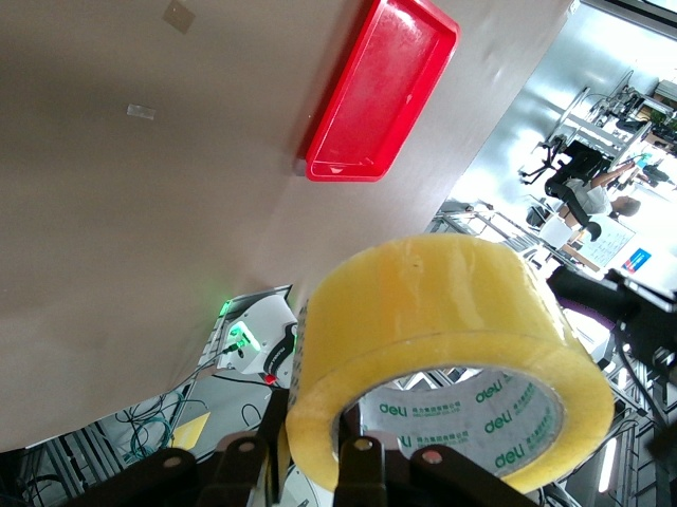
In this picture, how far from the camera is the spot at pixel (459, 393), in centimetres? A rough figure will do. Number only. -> 19
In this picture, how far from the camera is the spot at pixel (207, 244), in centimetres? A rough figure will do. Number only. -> 70
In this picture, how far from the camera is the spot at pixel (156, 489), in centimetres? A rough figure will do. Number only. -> 10
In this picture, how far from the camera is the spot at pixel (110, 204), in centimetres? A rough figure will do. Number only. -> 52
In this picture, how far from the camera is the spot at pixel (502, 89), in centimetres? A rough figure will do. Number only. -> 116
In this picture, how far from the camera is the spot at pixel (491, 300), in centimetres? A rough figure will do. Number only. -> 12
